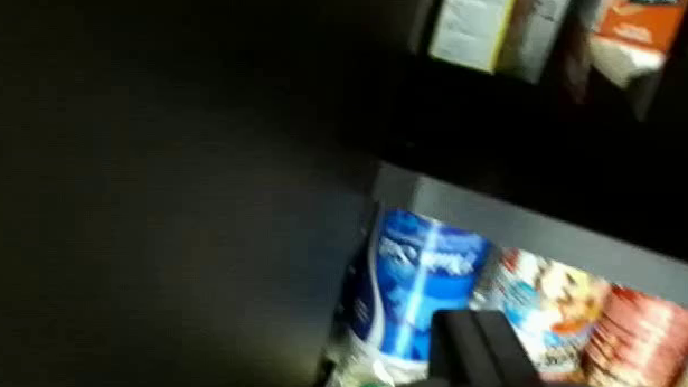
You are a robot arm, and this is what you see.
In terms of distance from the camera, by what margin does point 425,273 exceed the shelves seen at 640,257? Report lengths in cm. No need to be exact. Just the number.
11
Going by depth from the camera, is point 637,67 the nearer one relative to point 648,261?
no
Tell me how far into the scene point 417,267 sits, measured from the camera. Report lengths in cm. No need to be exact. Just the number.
54
